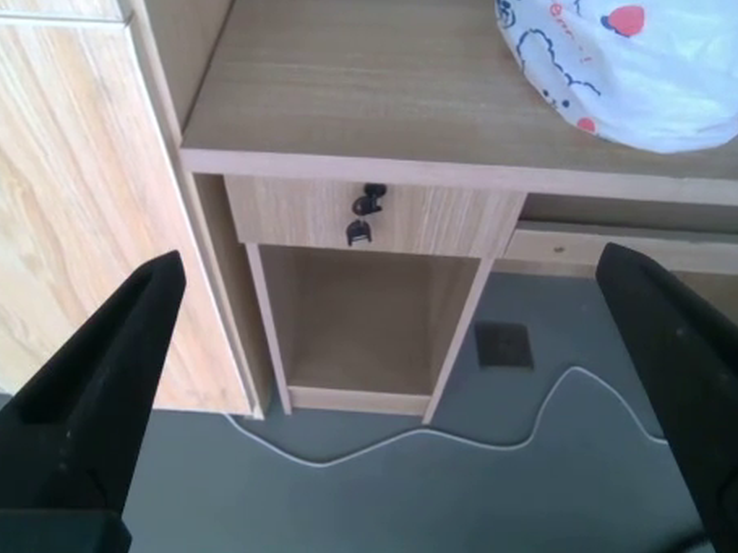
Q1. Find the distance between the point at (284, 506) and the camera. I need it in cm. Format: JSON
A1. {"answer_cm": 92.6}

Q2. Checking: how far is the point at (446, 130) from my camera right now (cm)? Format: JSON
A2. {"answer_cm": 49.3}

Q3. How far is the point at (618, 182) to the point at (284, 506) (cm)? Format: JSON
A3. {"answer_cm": 75.3}

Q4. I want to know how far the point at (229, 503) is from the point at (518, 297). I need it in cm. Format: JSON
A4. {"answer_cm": 72.5}

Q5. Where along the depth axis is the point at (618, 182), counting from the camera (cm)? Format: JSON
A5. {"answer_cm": 47.9}

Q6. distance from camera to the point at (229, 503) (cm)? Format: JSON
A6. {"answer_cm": 92.0}

